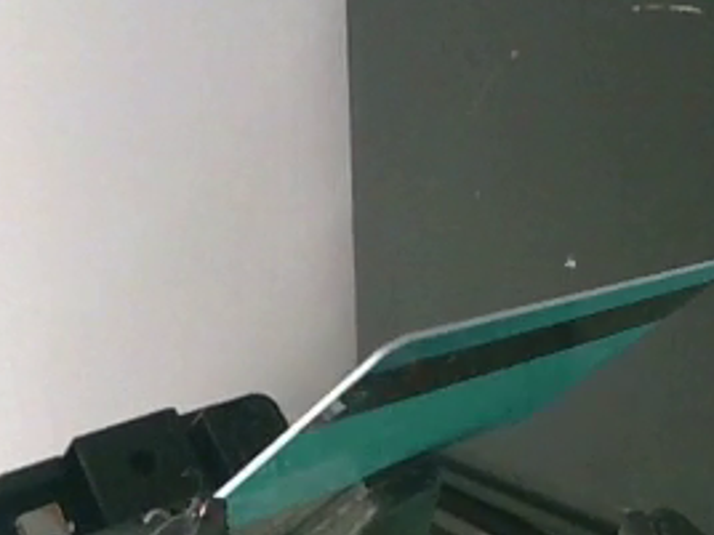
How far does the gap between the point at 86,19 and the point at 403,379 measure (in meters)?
0.632

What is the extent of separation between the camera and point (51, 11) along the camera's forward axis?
2.279ft

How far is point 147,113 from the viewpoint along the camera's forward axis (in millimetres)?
724

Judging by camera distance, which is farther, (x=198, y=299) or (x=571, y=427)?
(x=198, y=299)

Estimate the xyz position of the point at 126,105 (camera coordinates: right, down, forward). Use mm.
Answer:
(-158, -113, 718)

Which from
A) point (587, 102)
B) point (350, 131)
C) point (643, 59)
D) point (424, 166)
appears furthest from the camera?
point (350, 131)

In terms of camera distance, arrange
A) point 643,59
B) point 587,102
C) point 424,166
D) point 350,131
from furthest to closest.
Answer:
point 350,131 → point 424,166 → point 587,102 → point 643,59

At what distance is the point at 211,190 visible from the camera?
74.4 cm

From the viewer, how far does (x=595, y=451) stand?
488 millimetres

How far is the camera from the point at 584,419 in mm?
493

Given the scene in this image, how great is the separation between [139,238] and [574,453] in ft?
1.163

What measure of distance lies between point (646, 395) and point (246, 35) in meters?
0.424

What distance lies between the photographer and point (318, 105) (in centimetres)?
77.3

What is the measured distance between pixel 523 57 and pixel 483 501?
24.6 cm

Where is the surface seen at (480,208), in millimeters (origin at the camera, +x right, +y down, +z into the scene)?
(68, -33, 567)

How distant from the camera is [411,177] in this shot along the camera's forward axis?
638mm

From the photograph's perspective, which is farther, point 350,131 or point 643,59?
point 350,131

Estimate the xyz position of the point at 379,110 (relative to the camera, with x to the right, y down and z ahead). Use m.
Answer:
(0.015, -0.102, 0.673)

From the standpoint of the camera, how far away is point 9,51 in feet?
2.250

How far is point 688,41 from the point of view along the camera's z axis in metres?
0.411

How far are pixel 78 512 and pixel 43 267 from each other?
0.494m

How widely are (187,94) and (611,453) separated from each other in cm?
40.5
